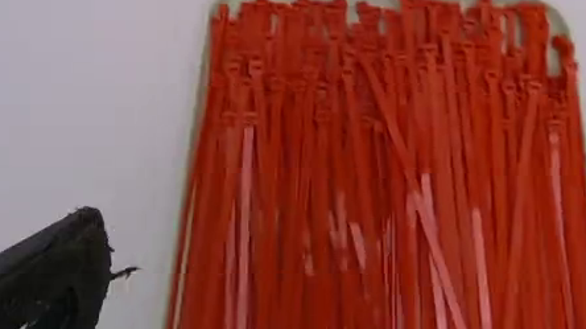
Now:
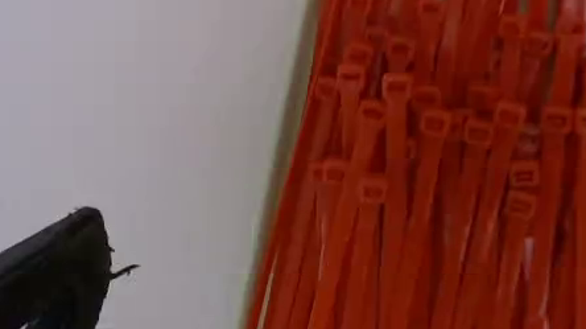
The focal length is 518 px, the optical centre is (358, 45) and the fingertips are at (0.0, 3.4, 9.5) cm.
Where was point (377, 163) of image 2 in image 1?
[250, 107]
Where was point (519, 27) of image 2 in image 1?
[310, 40]
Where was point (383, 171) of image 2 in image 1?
[254, 110]
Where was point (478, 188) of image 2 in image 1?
[302, 113]
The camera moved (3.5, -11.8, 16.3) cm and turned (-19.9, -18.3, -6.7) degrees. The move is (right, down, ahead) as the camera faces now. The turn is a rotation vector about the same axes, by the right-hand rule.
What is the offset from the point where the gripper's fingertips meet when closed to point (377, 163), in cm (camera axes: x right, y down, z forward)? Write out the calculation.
Same point in image 1: (250, 107)
Lens distortion: small
Corrected for the turn = (250, 107) rotated by (19.9, 18.3, 6.7) degrees = (422, -79)
Disparity in y = -79 − 163 = -242 px
Pixels from centre = -79 − 45 = -124 px
Depth = (focal length × move down − pixels from centre × move ahead) ÷ disparity = (518 × (-11.8) − (-124) × 16.3) ÷ (-242) = (-6112.4 − (-2021.2)) ÷ (-242) = -4091.2 ÷ (-242) = 16.9 cm
Right of the camera = (x − centre x) × depth ÷ focal length = (377 − 358) × 16.9 ÷ 518 = 0.6 cm
Down from the camera = (y − centre y) × depth ÷ focal length = (163 − 45) × 16.9 ÷ 518 = 3.8 cm
Offset = (right, down, depth) − fingertips = (0.6, 3.8, 16.9) − (0.0, 3.4, 9.5) = (0.6, 0.4, 7.4) cm
Would closing now pinch that exact spot? no
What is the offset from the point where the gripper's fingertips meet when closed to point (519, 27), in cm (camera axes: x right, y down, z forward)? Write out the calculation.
Same point in image 1: (310, 40)
Lens distortion: small
Corrected for the turn = (310, 40) rotated by (19.9, 18.3, 6.7) degrees = (494, -148)
Disparity in y = -148 − 27 = -175 px
Pixels from centre = -148 − 45 = -193 px
Depth = (focal length × move down − pixels from centre × move ahead) ÷ disparity = (518 × (-11.8) − (-193) × 16.3) ÷ (-175) = (-6112.4 − (-3145.9)) ÷ (-175) = -2966.5 ÷ (-175) = 17.0 cm
Right of the camera = (x − centre x) × depth ÷ focal length = (519 − 358) × 17.0 ÷ 518 = 5.3 cm
Down from the camera = (y − centre y) × depth ÷ focal length = (27 − 45) × 17.0 ÷ 518 = -0.6 cm
Offset = (right, down, depth) − fingertips = (5.3, -0.6, 17.0) − (0.0, 3.4, 9.5) = (5.3, -4.0, 7.5) cm
Would closing now pinch that exact spot? no
